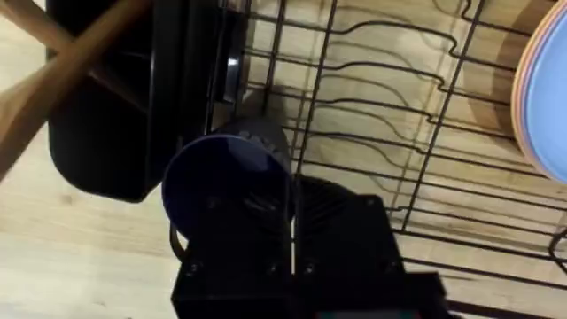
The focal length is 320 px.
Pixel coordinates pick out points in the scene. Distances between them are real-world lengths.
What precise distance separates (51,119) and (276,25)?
176mm

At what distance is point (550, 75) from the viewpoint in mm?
248

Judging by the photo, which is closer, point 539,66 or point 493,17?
point 539,66

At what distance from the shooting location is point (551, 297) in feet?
1.16

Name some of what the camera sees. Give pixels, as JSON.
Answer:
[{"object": "small dark navy-blue round cup", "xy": [233, 182]}]

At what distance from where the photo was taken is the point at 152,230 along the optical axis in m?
0.33

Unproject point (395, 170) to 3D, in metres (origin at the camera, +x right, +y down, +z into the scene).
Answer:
(0.103, 0.015, 0.308)

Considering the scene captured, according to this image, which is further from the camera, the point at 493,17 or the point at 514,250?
the point at 514,250

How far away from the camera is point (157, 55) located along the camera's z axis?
0.508 feet

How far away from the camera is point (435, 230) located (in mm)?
329

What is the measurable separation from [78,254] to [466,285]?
41.7cm

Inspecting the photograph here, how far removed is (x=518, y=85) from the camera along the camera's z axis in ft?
0.76

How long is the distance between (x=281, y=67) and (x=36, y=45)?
8.26 inches

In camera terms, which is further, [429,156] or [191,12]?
[429,156]

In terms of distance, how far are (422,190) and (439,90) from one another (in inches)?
3.79

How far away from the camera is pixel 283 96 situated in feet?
0.94

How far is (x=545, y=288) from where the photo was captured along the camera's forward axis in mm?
351

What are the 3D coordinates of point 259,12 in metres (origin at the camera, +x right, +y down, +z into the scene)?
(-0.023, -0.116, 0.265)
